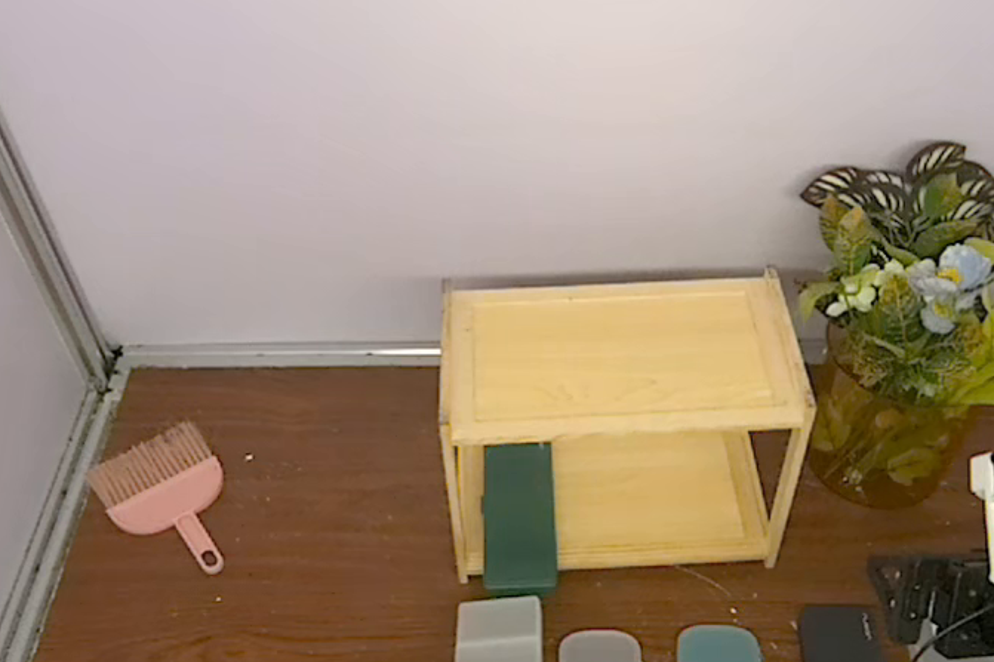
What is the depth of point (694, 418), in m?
0.89
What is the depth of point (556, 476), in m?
1.10
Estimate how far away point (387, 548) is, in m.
1.07
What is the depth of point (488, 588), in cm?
99.5
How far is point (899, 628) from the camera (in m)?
0.74
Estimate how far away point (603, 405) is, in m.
0.91
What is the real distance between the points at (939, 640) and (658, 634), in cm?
31.5
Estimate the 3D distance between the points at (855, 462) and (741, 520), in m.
0.15
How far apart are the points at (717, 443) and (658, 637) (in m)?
0.24
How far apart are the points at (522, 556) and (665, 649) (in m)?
0.16
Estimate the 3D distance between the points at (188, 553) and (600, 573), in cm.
40.9
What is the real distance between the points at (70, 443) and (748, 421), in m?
0.79
